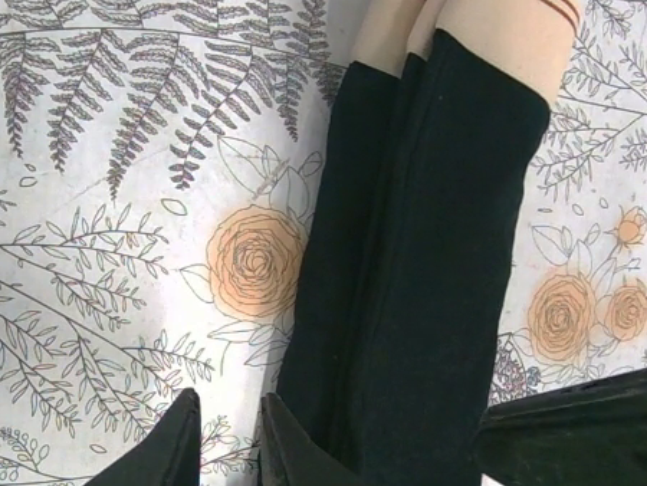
What distance is the beige waistband at (511, 16) from the camera at?
A. 9.4 centimetres B. 20.4 centimetres
B
Tell me the sideways offset of the beige waistband at (511, 16) relative to the end effector.
A. 9.1 centimetres right B. 9.1 centimetres left
A
